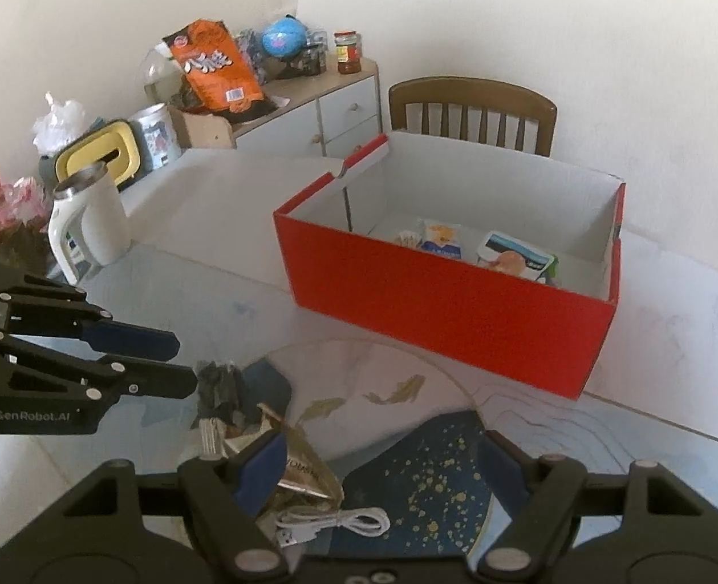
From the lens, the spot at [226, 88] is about 0.815 meters away.
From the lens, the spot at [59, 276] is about 0.561 meters away.
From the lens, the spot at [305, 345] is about 0.390 meters away.
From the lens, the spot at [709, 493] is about 0.221 meters away.
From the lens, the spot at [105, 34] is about 0.747 meters away.
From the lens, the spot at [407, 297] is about 0.334 meters away.
